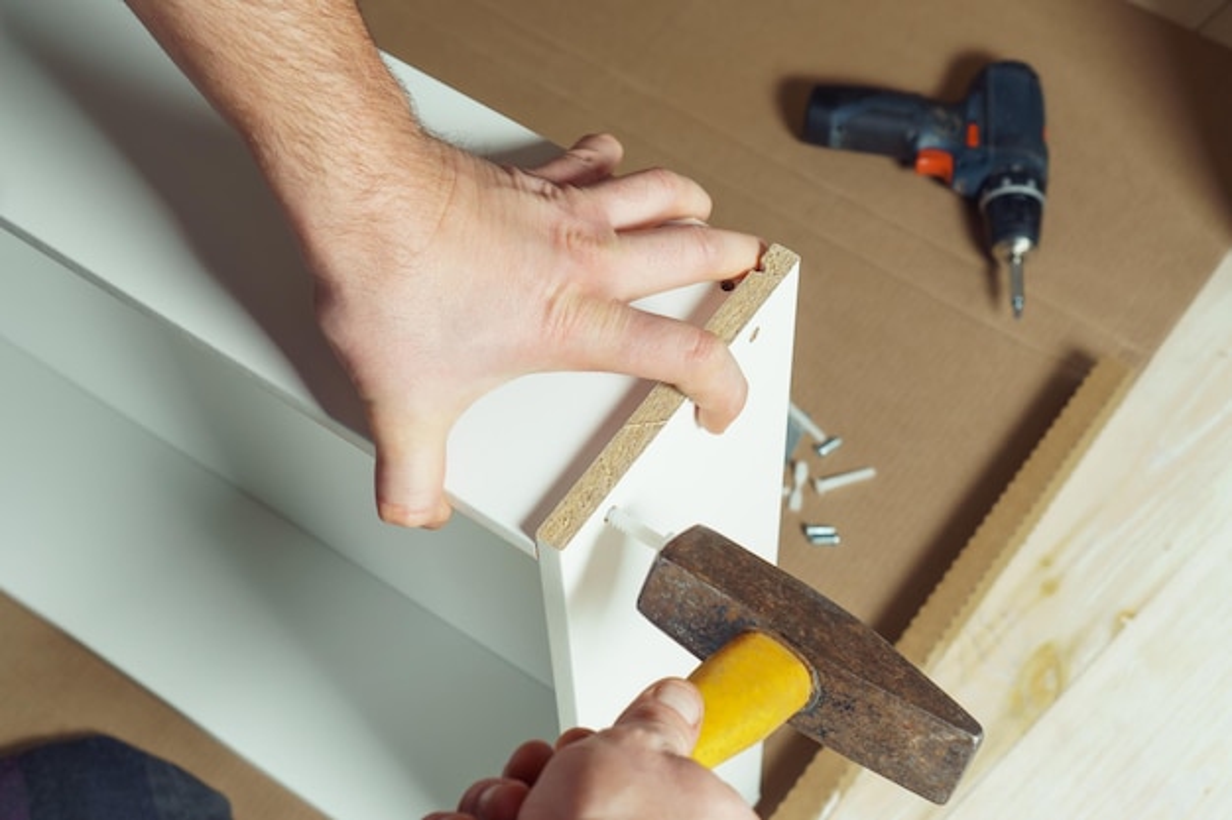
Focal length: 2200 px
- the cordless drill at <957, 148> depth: 141.6 centimeters
